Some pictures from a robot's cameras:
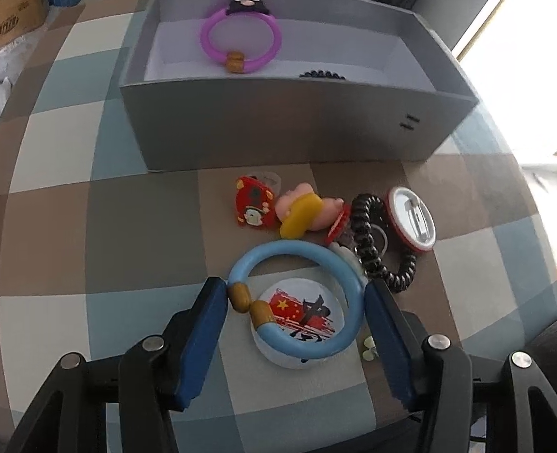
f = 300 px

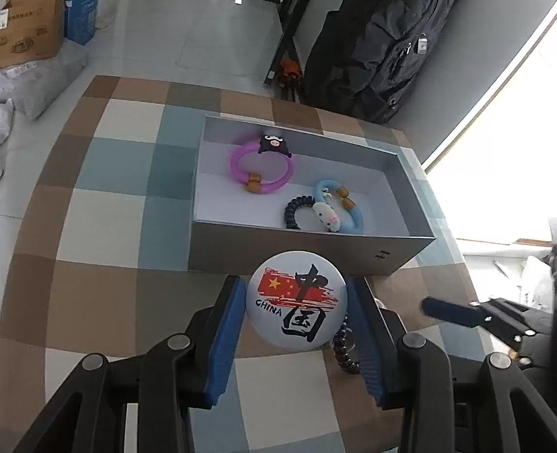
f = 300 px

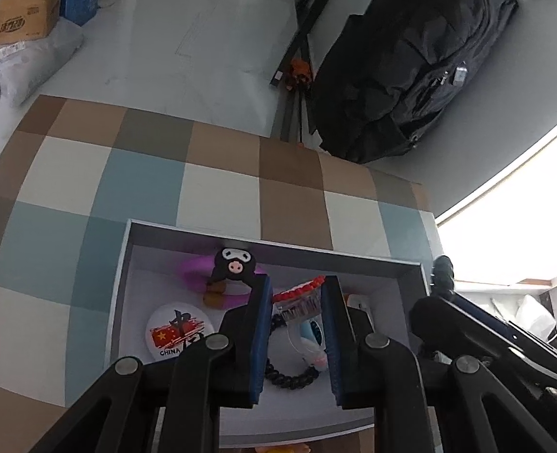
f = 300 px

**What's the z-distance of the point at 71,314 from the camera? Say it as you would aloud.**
six inches

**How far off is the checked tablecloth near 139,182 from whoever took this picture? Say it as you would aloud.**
eight inches

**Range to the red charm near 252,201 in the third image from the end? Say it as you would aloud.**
five inches

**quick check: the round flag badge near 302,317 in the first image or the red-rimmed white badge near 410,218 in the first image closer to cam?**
the round flag badge

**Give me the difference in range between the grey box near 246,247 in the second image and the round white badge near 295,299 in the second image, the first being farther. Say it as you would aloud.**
three inches

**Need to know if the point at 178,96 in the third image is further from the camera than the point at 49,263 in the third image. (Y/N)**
Y

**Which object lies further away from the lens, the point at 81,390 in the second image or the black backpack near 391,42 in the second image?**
the black backpack near 391,42 in the second image

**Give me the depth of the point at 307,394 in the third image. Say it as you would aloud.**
seven inches

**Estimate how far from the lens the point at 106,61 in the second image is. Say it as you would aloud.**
thirty-six inches

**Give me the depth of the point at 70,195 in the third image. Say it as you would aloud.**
seven inches

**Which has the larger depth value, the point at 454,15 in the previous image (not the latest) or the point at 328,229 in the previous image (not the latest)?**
the point at 454,15 in the previous image (not the latest)

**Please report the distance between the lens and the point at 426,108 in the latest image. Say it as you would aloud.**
fifteen inches

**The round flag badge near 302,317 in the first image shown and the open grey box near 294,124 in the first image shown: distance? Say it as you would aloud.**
three inches

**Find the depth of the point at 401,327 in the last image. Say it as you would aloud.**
seven inches

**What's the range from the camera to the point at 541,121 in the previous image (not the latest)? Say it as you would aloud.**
sixteen inches

